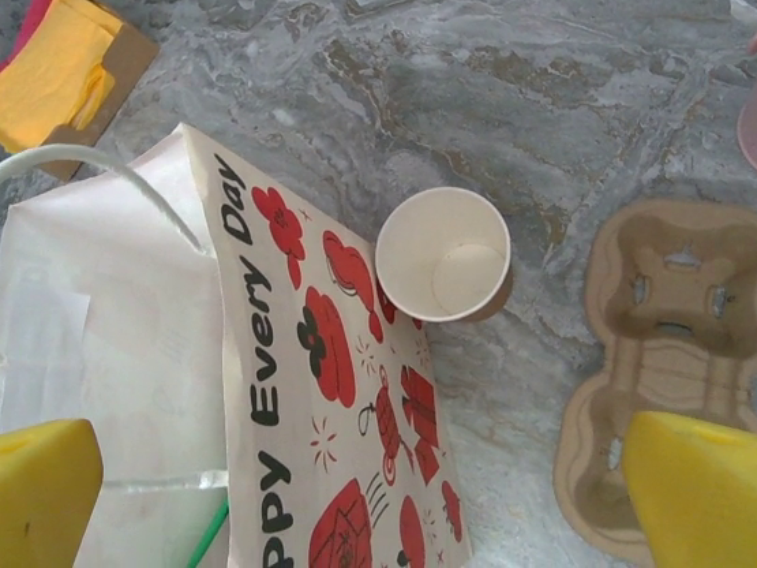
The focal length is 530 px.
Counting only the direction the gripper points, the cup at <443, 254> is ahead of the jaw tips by 31.1 cm.
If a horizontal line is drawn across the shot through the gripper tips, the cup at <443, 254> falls above it.
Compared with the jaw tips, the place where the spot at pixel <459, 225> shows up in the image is higher.
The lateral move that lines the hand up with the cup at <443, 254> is 7.0 cm to the right.
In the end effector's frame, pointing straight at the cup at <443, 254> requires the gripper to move down.
